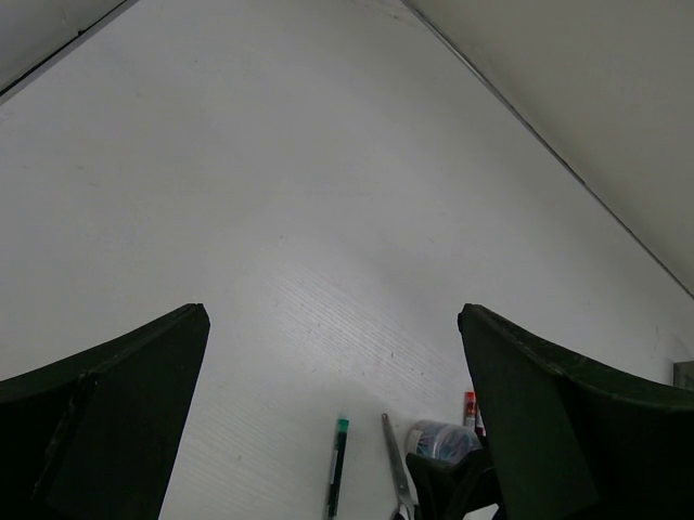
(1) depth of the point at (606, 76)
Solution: approx. 56.6 centimeters
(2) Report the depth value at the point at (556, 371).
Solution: approx. 8.6 centimeters
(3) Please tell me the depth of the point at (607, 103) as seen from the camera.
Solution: approx. 59.5 centimeters
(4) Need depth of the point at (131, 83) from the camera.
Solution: approx. 39.1 centimeters
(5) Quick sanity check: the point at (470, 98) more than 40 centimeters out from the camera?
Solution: yep
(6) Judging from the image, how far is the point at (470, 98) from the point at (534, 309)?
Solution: approx. 30.8 centimeters
